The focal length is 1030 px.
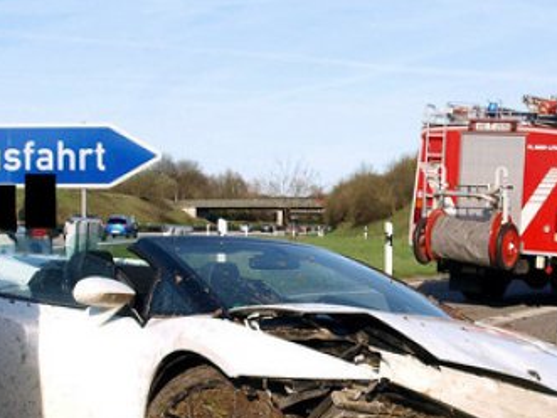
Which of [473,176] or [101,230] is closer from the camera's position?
[101,230]

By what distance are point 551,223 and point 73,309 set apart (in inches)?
430

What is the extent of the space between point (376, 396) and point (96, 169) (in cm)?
437

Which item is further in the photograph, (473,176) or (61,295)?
(473,176)

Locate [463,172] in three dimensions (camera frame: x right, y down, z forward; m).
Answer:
(2.69, -0.52, 15.23)

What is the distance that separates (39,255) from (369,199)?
176ft

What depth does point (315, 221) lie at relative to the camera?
6466 centimetres

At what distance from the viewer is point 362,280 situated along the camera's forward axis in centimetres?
505

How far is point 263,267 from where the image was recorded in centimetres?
485

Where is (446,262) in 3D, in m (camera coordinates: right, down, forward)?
(2.38, 0.76, 14.78)

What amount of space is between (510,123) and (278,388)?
38.8 ft

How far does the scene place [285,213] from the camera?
216ft

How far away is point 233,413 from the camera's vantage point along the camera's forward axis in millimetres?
3936

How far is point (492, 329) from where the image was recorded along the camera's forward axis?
4765 millimetres

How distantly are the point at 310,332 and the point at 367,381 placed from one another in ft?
1.21

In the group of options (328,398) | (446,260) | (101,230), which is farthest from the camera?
(446,260)

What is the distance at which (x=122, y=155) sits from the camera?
765 cm

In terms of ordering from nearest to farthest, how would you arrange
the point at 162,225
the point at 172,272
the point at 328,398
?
the point at 328,398, the point at 172,272, the point at 162,225

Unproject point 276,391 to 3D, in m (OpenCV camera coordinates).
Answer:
(-0.01, 0.70, 3.94)

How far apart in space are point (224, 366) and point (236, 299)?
0.54 m

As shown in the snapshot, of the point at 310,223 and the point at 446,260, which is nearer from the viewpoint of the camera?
the point at 446,260

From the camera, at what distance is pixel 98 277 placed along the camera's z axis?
14.9ft

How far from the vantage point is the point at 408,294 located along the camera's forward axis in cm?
511
